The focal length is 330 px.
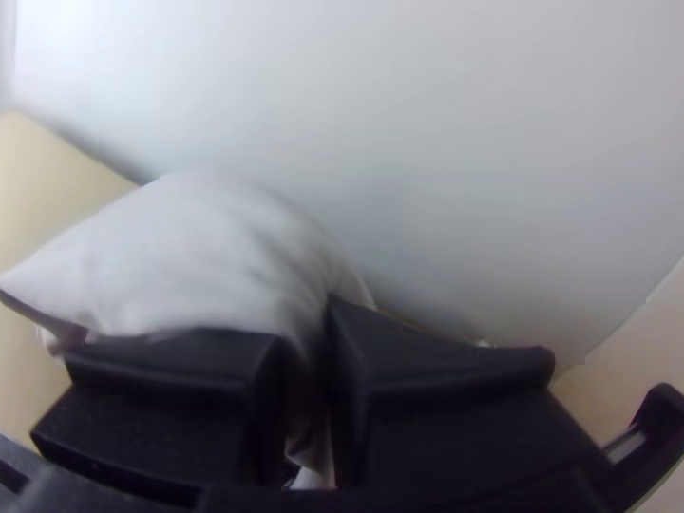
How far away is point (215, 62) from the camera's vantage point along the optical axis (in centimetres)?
40.1

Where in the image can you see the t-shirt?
(180, 257)

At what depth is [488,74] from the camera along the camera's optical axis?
33.5 cm

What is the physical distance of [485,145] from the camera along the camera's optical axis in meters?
0.394

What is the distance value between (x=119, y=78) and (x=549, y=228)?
81.6 centimetres

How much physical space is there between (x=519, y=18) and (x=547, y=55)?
59mm

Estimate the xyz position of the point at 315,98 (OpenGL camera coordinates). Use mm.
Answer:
(-33, 216, -409)

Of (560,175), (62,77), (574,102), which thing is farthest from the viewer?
(62,77)

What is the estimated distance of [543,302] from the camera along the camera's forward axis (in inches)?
20.78

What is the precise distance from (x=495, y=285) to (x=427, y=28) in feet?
1.383

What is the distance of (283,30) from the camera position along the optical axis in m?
0.355

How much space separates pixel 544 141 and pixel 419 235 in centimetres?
24.2

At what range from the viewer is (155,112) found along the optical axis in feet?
1.574

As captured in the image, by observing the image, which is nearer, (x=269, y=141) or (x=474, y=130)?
(x=474, y=130)

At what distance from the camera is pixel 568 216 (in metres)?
0.419

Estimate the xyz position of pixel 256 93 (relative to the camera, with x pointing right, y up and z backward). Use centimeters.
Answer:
(-12.2, 23.6, -42.2)

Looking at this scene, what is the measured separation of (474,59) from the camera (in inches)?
12.89

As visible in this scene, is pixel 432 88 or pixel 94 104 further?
pixel 94 104
